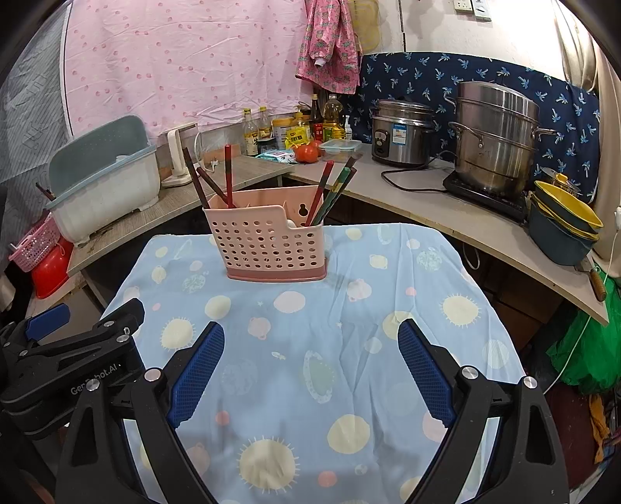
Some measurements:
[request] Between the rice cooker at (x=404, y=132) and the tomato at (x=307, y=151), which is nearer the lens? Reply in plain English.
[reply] Of the tomato at (x=307, y=151) and the rice cooker at (x=404, y=132), the lower depth value goes to the rice cooker.
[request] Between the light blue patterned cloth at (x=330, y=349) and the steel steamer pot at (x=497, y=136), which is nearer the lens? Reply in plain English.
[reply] Of the steel steamer pot at (x=497, y=136) and the light blue patterned cloth at (x=330, y=349), the lower depth value goes to the light blue patterned cloth.
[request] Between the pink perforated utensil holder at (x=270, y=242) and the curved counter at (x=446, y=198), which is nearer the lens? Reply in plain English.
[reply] Of the curved counter at (x=446, y=198) and the pink perforated utensil holder at (x=270, y=242), the lower depth value goes to the pink perforated utensil holder.
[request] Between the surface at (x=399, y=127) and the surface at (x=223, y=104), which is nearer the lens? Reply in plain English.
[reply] Of the surface at (x=223, y=104) and the surface at (x=399, y=127), the lower depth value goes to the surface at (x=399, y=127).
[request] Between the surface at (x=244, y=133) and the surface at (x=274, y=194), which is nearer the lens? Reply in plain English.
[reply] Of the surface at (x=274, y=194) and the surface at (x=244, y=133), the lower depth value goes to the surface at (x=274, y=194).
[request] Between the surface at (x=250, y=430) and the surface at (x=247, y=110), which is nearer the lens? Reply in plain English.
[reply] Of the surface at (x=247, y=110) and the surface at (x=250, y=430), the lower depth value goes to the surface at (x=250, y=430).
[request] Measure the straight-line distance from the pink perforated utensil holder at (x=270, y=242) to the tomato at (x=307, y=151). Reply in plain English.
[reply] The segment joining the pink perforated utensil holder at (x=270, y=242) and the tomato at (x=307, y=151) has a length of 64.9 cm.
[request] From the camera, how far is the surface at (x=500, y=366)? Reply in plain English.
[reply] The surface at (x=500, y=366) lies at roughly 23.0 cm from the camera.
